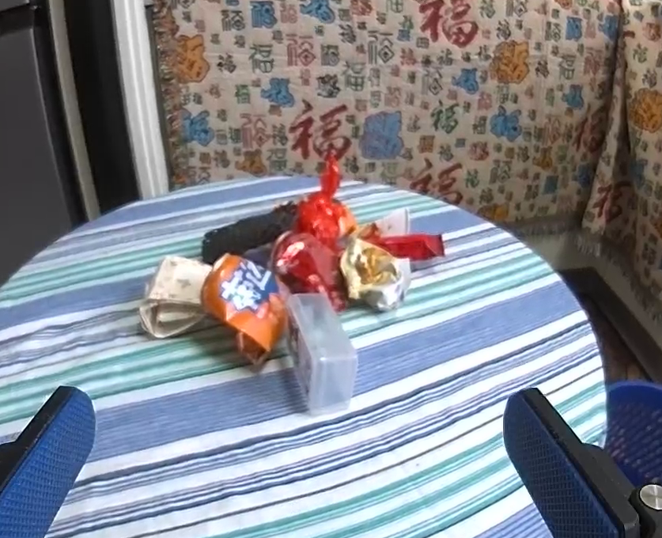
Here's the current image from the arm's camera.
Say the depth of the round table at column 222, row 489. Round it.
Approximately 31cm
Please estimate how far the spot at pixel column 600, row 297 lies from the round table at column 222, row 489. Round it.
Approximately 120cm
Which is farther away in this picture, the spot at pixel column 427, row 524 or the spot at pixel column 600, row 297?
The spot at pixel column 600, row 297
Camera-wise, the spot at pixel column 19, row 18 or the spot at pixel column 228, row 379, which is closer?
The spot at pixel column 228, row 379
From this vantage point, how far off is the spot at pixel column 371, row 196? Round it.
Approximately 71cm
How far into the scene is the spot at pixel column 335, row 144, counting from the camera? Round it.
Approximately 91cm
How far apart are the spot at pixel column 228, row 379 and the spot at pixel column 335, row 144 in real space, point to point? Round it.
Approximately 61cm
